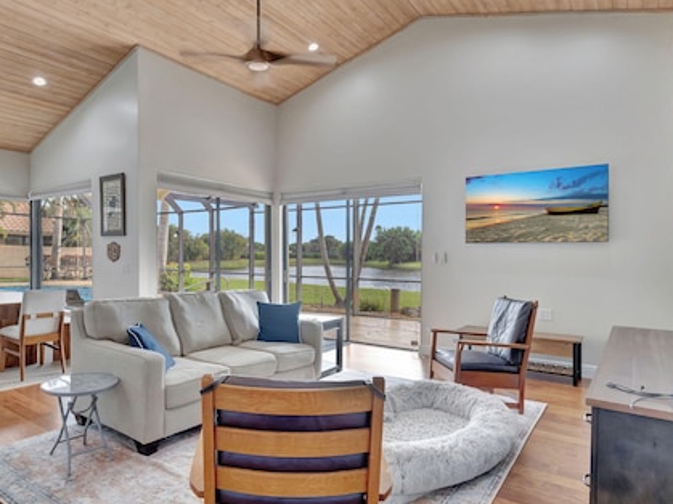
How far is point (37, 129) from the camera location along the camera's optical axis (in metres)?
6.56

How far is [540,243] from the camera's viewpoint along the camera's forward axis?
17.9ft

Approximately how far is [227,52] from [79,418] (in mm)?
4142

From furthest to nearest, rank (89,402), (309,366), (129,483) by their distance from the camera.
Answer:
(309,366) → (89,402) → (129,483)

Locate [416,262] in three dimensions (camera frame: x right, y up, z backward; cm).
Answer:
(101, -14, -650)

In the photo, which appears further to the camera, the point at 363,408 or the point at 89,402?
the point at 89,402

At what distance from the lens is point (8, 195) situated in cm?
692

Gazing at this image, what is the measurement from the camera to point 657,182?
5.00 m

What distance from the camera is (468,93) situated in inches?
230

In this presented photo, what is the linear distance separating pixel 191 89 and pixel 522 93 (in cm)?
379

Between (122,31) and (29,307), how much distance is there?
2.98 meters

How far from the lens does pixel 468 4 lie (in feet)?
17.9

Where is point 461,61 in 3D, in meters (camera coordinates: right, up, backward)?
(1.39, 2.17, -5.84)

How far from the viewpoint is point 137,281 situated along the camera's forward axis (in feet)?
17.2

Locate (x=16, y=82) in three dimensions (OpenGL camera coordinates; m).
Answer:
(-3.78, 2.00, -5.41)

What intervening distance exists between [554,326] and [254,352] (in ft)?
10.9

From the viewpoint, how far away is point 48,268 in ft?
24.9

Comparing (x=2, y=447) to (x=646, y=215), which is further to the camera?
(x=646, y=215)

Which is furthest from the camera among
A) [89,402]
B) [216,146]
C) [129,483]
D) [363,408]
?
[216,146]

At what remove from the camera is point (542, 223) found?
5457mm

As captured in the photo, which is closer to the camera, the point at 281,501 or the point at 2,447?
the point at 281,501

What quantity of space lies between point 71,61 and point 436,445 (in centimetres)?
545

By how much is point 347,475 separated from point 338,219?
18.7 ft
